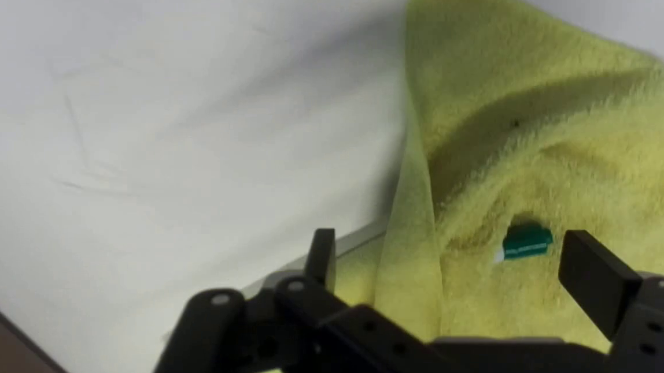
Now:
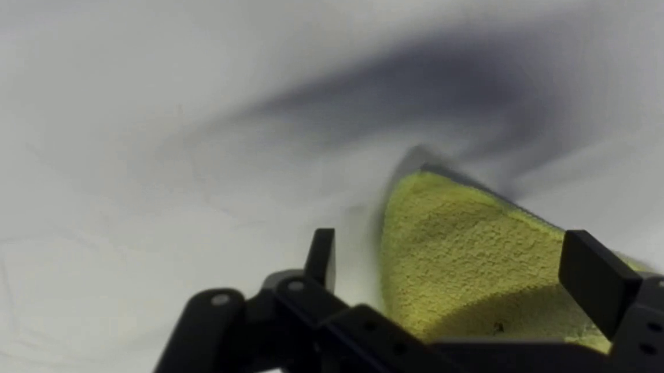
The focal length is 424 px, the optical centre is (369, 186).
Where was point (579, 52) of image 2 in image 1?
out of view
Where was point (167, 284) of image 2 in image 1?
[216, 102]
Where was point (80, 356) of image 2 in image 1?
[147, 179]
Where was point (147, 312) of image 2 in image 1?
[201, 131]
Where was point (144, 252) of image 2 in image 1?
[192, 70]
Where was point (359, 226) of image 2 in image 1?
[386, 28]
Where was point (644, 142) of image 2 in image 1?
out of view
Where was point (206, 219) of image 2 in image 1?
[245, 32]
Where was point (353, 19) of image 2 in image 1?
out of view
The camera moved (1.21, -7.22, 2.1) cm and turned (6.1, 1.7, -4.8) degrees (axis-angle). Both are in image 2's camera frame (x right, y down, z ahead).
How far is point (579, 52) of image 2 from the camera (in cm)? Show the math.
Match in image 1: out of view, so can't triangulate
Estimated depth ≈ 17.5 cm
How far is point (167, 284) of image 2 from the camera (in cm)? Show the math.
Match in image 1: (216, 102)
Lens distortion: small
Corrected for the turn = (216, 102) rotated by (-6.1, -1.7, 4.8) degrees = (210, 135)
Disparity in y = 135 − 284 = -149 px
Pixels from centre = 135 − 186 = -51 px
Depth = (focal length × move down − pixels from centre × move ahead) / disparity = (424 × (-7.22) − (-51) × 2.1) / (-149) = (-3061.28 − (-107.1)) / (-149) = -2954.18 / (-149) = 19.8 cm
